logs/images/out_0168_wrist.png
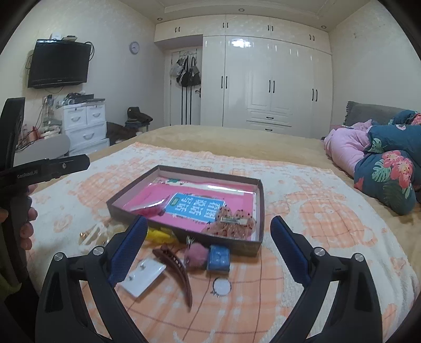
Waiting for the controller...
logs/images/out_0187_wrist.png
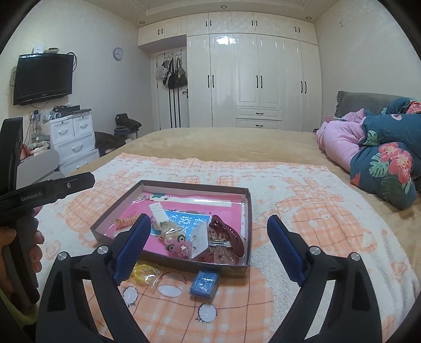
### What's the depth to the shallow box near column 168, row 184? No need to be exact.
0.4 m.

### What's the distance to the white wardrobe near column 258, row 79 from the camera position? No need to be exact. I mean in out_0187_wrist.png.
2.3 m.

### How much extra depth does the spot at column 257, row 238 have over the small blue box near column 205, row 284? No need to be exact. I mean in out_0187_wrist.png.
0.1 m.

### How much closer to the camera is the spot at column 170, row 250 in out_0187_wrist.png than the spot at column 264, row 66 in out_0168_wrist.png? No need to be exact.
1.9 m.

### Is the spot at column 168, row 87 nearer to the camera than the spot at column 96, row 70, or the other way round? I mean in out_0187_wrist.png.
The spot at column 96, row 70.

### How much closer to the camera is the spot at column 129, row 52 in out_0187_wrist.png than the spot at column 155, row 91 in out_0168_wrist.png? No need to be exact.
0.9 m.

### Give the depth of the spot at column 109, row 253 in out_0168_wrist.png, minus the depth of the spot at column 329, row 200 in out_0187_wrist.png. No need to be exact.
-0.3 m.

